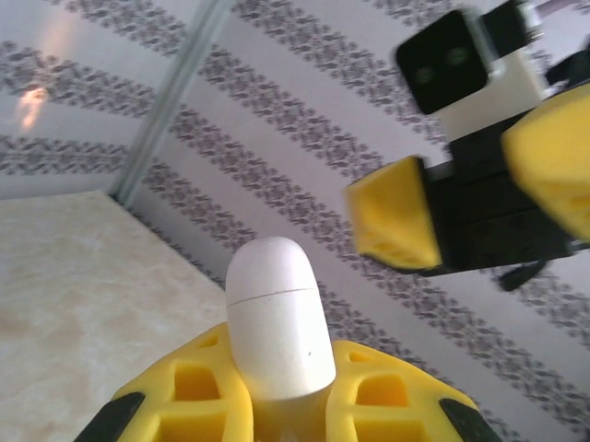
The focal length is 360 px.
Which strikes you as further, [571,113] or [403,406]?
[571,113]

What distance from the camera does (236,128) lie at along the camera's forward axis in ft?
2.383

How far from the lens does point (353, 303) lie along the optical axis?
2.331 feet

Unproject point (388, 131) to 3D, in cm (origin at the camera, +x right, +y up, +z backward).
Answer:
(17.7, 16.5, -64.4)

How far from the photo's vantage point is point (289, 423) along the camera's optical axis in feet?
0.215

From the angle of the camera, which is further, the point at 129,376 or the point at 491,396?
the point at 491,396

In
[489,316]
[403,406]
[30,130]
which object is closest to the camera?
[403,406]

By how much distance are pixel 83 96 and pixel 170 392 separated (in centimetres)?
65.7

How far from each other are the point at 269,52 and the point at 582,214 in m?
0.667

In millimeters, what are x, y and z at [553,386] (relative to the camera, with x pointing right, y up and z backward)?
(465, -285, -629)

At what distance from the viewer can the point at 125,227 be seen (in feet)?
2.269

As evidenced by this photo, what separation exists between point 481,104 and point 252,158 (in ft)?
1.893

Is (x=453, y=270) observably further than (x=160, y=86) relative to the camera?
No

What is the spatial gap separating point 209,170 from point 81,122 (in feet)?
0.805

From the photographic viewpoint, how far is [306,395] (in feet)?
0.216

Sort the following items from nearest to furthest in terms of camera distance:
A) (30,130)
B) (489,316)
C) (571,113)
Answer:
(571,113) < (30,130) < (489,316)

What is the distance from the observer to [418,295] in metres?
0.672

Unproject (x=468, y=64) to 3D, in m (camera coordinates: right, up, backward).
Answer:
(0.088, 0.078, -0.175)

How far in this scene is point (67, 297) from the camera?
47.7 centimetres

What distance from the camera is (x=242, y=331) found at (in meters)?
0.071

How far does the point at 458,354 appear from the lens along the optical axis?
0.666 m

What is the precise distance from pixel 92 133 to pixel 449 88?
651 millimetres

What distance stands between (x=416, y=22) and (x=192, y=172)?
0.506 m
